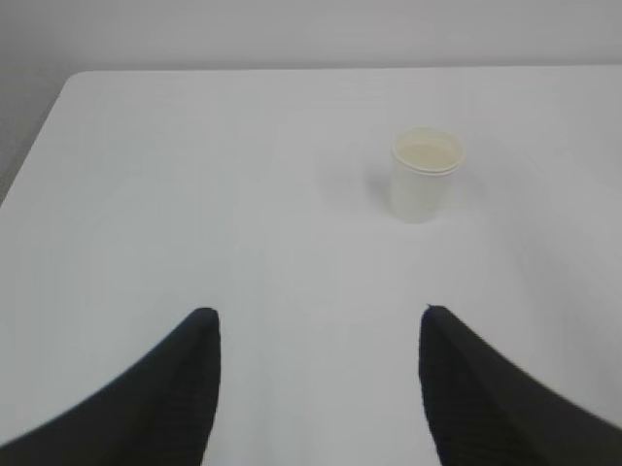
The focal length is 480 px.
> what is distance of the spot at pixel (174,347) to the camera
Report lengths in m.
about 0.099 meters
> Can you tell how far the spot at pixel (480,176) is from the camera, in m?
about 0.565 meters
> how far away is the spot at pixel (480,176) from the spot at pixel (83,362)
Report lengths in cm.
about 45.4 centimeters
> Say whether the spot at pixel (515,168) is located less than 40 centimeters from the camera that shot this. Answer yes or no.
no
